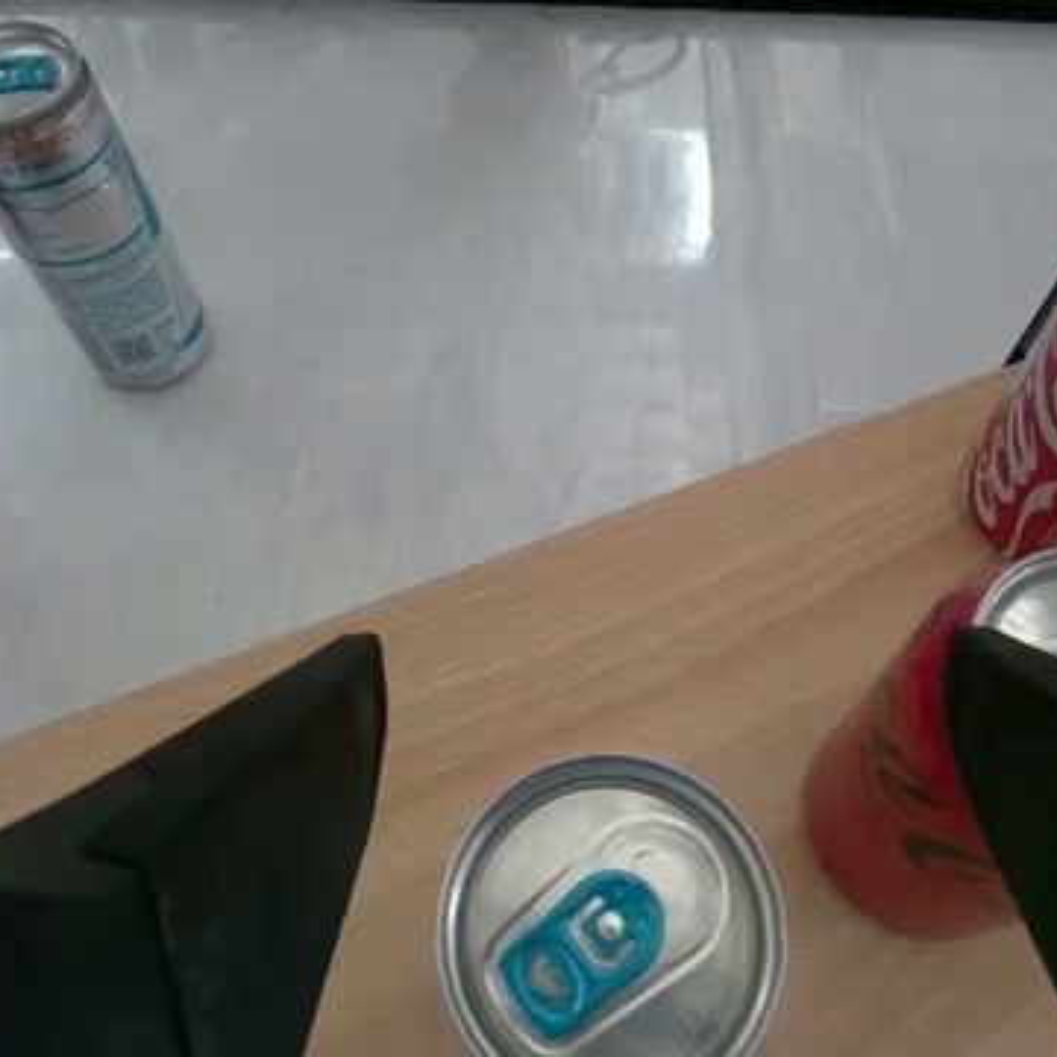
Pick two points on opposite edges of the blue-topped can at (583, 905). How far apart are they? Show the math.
True size: about 5.1 cm
Opposite edges: (441, 905), (782, 905)
Size in the image = 782 - 441 = 341 px
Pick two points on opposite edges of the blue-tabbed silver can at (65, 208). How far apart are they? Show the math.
True size: about 5.3 cm
Opposite edges: (12, 245), (133, 162)
Size in the image = sqrt((133 - 12)^2 + (245 - 162)^2) = 147 px
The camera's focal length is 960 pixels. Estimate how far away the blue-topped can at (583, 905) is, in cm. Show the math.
Distance from the camera = focal length * true size / size in the image = 960 * 5.1 / 341 = 14.4 cm
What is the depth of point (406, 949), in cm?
25.7
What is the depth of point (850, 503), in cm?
32.6
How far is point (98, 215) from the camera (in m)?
0.334
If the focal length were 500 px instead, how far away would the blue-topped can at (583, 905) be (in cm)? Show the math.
Distance from the camera = focal length * true size / size in the image = 500 * 5.1 / 341 = 7.5 cm
